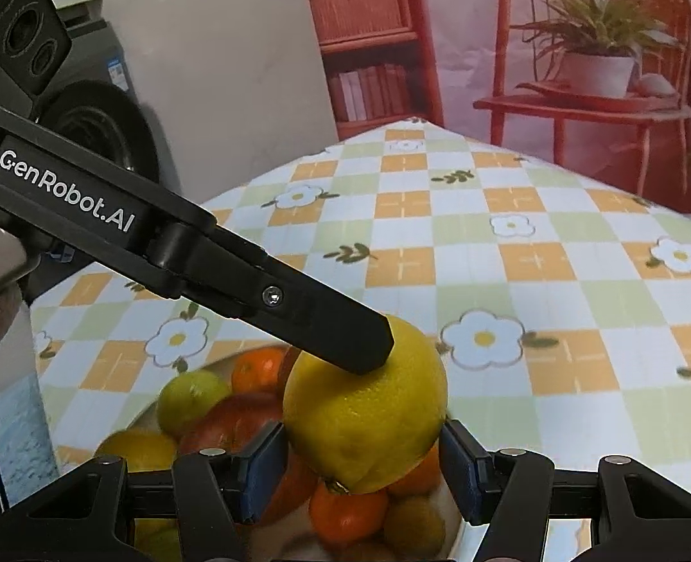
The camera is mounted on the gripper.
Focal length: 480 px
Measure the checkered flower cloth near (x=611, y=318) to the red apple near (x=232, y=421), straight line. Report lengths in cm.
25.5
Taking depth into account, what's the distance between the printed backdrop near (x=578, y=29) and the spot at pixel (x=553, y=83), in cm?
12.3
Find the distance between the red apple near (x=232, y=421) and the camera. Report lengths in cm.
20.6
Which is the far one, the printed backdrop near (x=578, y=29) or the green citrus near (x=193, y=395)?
printed backdrop
